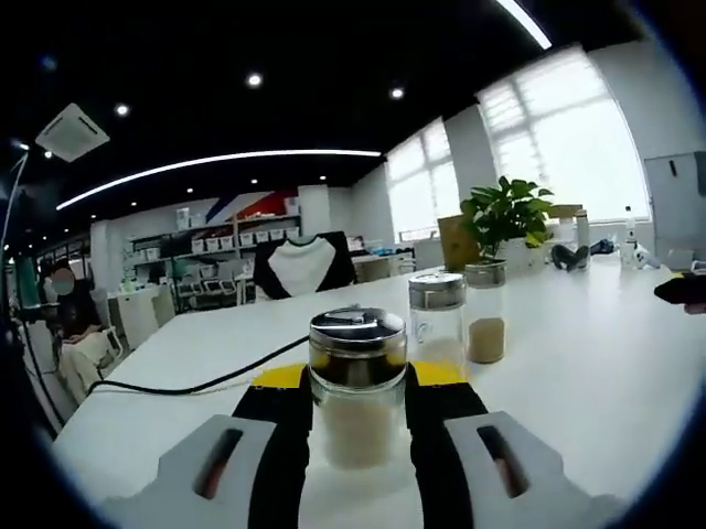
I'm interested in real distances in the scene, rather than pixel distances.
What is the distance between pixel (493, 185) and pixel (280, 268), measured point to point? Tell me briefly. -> The distance of pixel (493, 185) from pixel (280, 268) is about 2.42m.
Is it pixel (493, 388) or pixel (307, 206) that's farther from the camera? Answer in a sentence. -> From the camera's viewpoint, the farther of pixel (493, 388) and pixel (307, 206) is pixel (307, 206).
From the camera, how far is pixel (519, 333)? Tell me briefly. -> Pixel (519, 333) is at a depth of 0.29m.
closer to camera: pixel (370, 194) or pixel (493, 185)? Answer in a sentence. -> Comparing pixel (370, 194) with pixel (493, 185), the nearer to the camera is pixel (493, 185).
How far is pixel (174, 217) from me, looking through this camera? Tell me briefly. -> Pixel (174, 217) lies at roughly 3.77m from the camera.
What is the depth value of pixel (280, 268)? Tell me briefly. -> In this image, the depth of pixel (280, 268) is roughly 1.01m.
